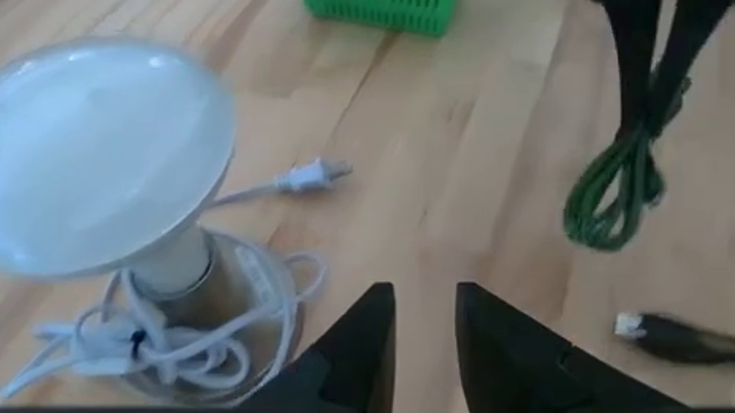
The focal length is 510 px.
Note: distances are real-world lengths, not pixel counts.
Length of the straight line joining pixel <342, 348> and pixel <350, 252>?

25.2 centimetres

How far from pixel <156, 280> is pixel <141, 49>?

8.7 centimetres

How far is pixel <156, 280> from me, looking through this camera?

20.3 centimetres

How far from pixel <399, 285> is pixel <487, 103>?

17.1 centimetres

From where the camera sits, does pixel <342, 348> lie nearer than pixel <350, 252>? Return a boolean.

True

